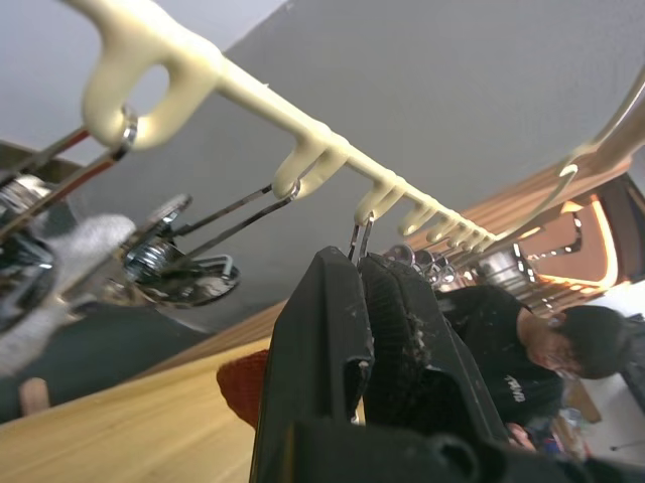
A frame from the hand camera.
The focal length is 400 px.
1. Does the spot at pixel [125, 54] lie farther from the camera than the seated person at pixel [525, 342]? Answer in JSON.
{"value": false}
